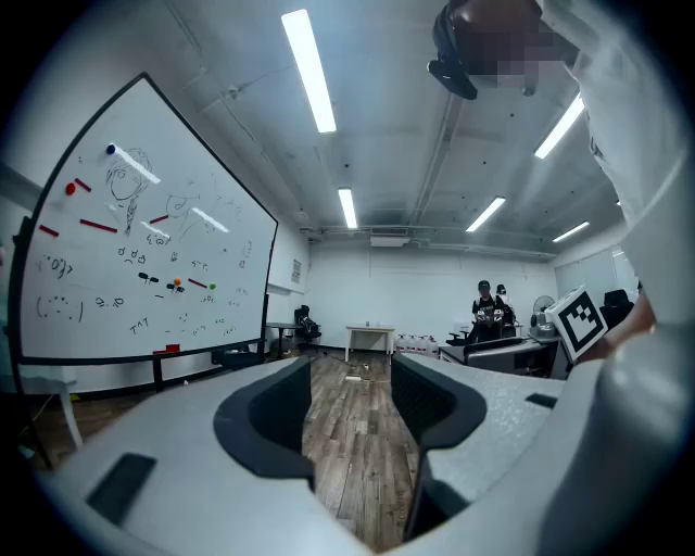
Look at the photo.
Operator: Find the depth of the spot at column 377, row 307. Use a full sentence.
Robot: Along the camera's viewing axis, the spot at column 377, row 307 is 4.39m out.
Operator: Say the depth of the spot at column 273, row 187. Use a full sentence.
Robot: The camera is separated from the spot at column 273, row 187 by 2.64m.
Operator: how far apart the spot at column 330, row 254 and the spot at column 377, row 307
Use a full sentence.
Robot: The estimated distance from the spot at column 377, row 307 to the spot at column 330, row 254 is 2.10m.
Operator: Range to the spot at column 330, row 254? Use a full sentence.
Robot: The spot at column 330, row 254 is at a depth of 4.92m.
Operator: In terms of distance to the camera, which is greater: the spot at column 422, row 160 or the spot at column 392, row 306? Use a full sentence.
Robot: Depth comparison of the spot at column 422, row 160 and the spot at column 392, row 306: the farther is the spot at column 392, row 306.
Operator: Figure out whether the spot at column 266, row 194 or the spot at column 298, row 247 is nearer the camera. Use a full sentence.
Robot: Between the spot at column 298, row 247 and the spot at column 266, row 194, the one closer to the camera is the spot at column 266, row 194.
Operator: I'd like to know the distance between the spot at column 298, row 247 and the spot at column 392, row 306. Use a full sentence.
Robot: A string stretched from the spot at column 298, row 247 to the spot at column 392, row 306 would measure 3.00m.
